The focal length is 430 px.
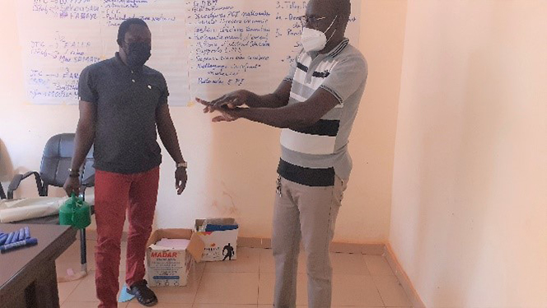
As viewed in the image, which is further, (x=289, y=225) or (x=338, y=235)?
(x=338, y=235)

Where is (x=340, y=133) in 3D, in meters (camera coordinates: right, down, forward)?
(0.26, -0.08, 1.68)

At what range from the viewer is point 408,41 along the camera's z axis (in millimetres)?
2590

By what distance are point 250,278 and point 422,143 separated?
1289 mm

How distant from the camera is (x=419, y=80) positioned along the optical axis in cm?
235

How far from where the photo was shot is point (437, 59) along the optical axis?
6.86 feet

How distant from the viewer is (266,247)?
3031mm

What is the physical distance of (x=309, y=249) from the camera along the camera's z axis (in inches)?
69.4

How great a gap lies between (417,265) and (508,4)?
143 centimetres

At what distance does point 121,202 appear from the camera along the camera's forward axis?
81.8 inches

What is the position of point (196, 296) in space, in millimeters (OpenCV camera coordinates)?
(-434, 805, 2424)

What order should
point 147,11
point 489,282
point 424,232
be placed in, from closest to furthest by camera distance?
1. point 489,282
2. point 424,232
3. point 147,11

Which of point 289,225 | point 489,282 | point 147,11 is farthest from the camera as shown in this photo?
point 147,11

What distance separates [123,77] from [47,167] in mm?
1183

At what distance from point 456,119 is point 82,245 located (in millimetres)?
2161

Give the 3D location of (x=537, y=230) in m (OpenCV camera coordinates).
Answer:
(0.79, 0.23, 1.29)

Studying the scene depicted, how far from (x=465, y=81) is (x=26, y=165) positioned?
9.25ft

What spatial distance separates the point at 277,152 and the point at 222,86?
57 cm

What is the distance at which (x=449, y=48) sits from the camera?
1942 millimetres

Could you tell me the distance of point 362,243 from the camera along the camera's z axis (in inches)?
117

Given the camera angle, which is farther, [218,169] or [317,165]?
[218,169]

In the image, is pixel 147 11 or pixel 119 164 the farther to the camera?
pixel 147 11

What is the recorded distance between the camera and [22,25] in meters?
2.75
